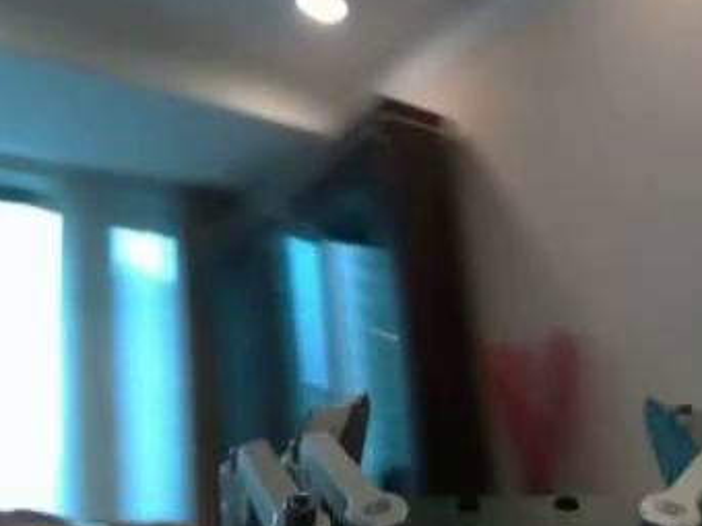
depth reading for the spot at pixel (314, 137)	3.48 metres
farther object (the spot at pixel (242, 240) | the spot at pixel (248, 7))	the spot at pixel (242, 240)
front-most of the spot at pixel (686, 163), the spot at pixel (492, 46)	the spot at pixel (686, 163)
farther object (the spot at pixel (537, 77) | the spot at pixel (139, 180))	the spot at pixel (139, 180)
